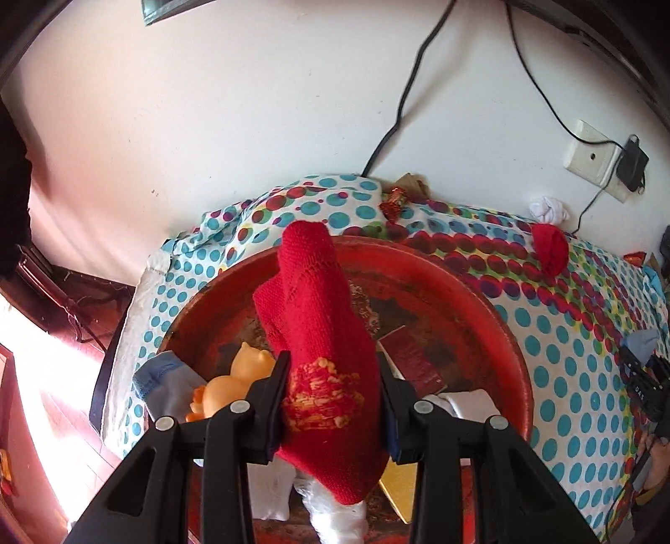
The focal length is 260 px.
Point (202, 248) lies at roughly 0.467 metres from the camera.
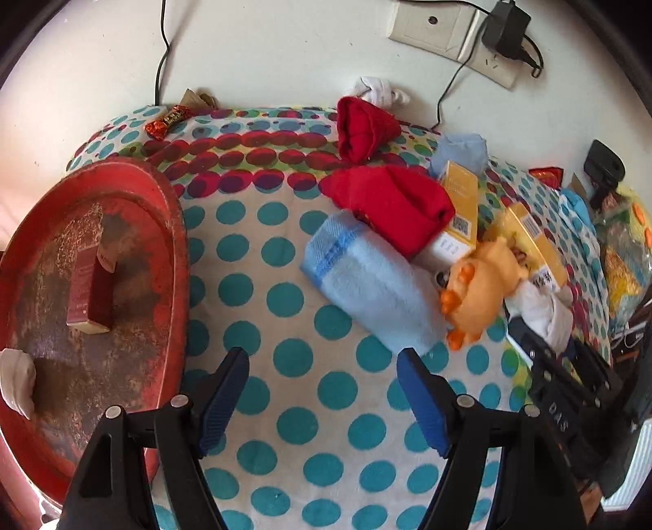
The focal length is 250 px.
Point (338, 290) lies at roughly 0.144 metres from the camera.
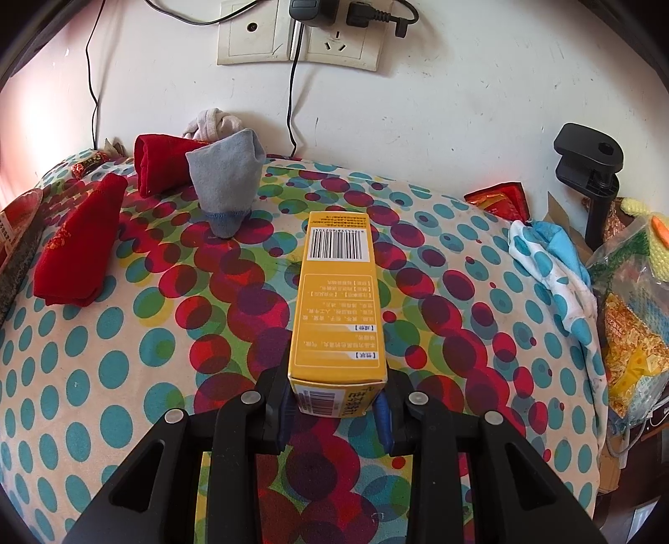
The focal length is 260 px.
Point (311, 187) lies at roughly 0.232 metres from the camera.
